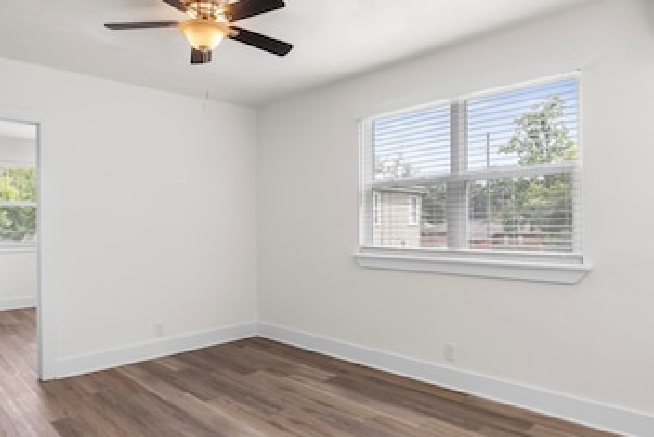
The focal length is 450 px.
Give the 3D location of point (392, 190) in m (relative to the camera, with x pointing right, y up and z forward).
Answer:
(0.54, 0.23, 3.97)

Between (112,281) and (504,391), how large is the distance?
3298mm

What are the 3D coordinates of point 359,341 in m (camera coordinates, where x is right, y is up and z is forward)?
(0.27, -1.11, 4.08)

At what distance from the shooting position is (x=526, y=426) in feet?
9.30

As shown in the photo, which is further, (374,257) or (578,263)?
(374,257)

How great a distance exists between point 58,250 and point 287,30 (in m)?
2.55

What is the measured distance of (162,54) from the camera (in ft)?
11.1

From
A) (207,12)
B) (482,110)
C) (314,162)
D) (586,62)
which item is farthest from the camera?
(314,162)

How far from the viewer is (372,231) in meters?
4.13

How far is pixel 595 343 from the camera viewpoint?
9.29 feet

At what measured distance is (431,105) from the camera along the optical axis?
3.65 meters

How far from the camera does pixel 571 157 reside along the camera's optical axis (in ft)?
9.84

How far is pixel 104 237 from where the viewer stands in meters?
3.91

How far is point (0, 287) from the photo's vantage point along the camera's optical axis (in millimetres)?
6470

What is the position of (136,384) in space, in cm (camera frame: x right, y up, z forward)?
(-152, -131, 345)

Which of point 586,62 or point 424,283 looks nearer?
point 586,62

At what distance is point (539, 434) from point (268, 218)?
3.21 metres

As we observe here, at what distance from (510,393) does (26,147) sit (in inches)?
292

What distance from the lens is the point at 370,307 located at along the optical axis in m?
4.01

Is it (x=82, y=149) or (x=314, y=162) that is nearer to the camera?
(x=82, y=149)

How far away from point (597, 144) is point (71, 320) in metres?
4.08

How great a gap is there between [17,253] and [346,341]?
18.2 ft

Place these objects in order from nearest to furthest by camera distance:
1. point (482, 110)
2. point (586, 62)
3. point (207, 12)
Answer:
point (207, 12) → point (586, 62) → point (482, 110)
